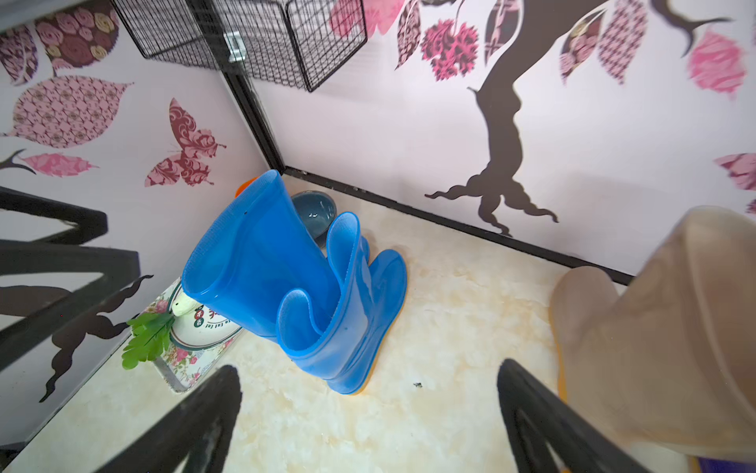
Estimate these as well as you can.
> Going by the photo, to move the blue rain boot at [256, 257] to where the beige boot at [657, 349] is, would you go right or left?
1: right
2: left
1
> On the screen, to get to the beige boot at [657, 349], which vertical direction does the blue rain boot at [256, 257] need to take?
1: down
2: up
1
